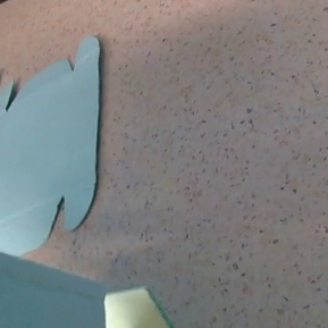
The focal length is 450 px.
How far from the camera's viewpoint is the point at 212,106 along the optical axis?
0.321m

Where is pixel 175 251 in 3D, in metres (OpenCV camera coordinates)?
(0.008, 0.057, 0.287)

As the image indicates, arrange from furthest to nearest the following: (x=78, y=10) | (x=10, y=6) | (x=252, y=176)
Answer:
(x=10, y=6)
(x=78, y=10)
(x=252, y=176)

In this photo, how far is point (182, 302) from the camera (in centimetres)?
26.6

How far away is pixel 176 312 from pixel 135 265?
0.169 ft

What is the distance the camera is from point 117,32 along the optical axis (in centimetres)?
45.3

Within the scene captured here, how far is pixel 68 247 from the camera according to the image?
1.184 ft

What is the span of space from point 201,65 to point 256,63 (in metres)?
0.053

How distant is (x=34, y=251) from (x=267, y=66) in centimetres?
24.3

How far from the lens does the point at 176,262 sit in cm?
28.3

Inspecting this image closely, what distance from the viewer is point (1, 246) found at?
0.424 metres

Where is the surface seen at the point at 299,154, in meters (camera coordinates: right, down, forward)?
(0.080, -0.006, 0.256)

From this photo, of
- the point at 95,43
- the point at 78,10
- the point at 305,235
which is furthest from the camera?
the point at 78,10

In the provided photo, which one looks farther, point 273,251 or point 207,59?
point 207,59

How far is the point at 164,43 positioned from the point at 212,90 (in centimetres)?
8.9

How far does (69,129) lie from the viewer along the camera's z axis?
0.426 meters

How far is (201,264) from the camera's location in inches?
10.59

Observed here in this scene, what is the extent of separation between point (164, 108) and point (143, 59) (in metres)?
0.070

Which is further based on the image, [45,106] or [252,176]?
[45,106]

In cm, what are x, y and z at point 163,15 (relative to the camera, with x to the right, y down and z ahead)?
(0.0, -13.3, 41.4)

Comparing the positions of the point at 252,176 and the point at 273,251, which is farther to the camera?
the point at 252,176

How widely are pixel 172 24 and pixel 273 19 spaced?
10.8 centimetres

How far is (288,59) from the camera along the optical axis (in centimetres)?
29.2
